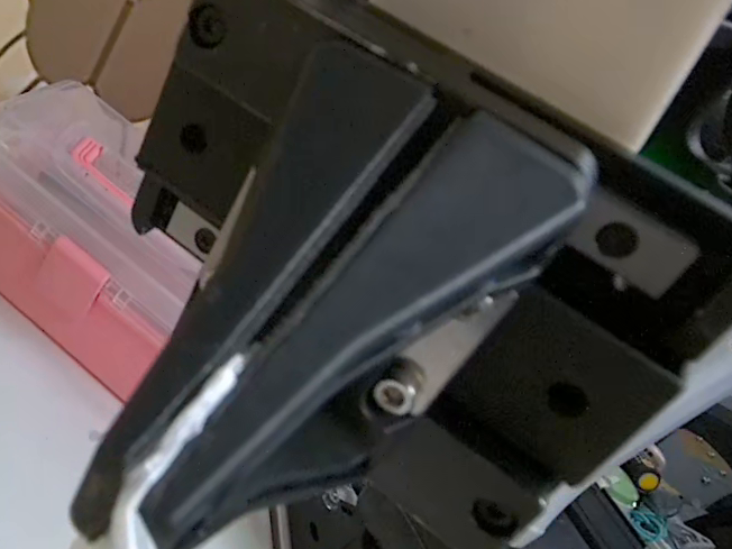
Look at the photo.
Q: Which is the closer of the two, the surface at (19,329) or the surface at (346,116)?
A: Between the surface at (19,329) and the surface at (346,116), the one more in the foreground is the surface at (346,116).
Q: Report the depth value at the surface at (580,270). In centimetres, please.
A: The distance from the camera to the surface at (580,270) comes out to 15.6 centimetres.
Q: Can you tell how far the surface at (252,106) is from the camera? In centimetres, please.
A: The estimated depth of the surface at (252,106) from the camera is 14.5 centimetres.
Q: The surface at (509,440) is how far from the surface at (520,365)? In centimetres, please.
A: As the crow flies, the surface at (520,365) to the surface at (509,440) is 1.5 centimetres.
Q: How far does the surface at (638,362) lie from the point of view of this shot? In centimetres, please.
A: The scene depth at the surface at (638,362) is 15.0 centimetres.
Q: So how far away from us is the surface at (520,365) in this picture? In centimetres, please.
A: From where the picture was taken, the surface at (520,365) is about 15.6 centimetres away.
